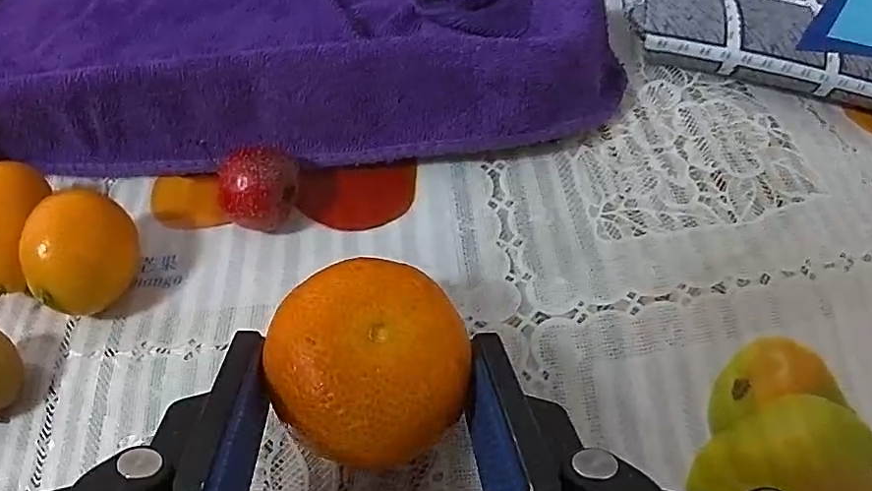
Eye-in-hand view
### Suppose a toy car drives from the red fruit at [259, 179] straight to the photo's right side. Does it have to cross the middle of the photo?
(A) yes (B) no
A

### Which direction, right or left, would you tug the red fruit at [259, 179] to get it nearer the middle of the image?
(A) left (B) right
B

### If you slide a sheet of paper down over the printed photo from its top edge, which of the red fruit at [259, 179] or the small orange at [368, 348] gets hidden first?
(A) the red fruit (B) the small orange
A

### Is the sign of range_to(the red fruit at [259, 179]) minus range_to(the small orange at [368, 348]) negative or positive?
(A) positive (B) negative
A

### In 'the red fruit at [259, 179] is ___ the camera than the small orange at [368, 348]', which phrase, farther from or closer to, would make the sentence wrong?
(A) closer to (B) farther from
A

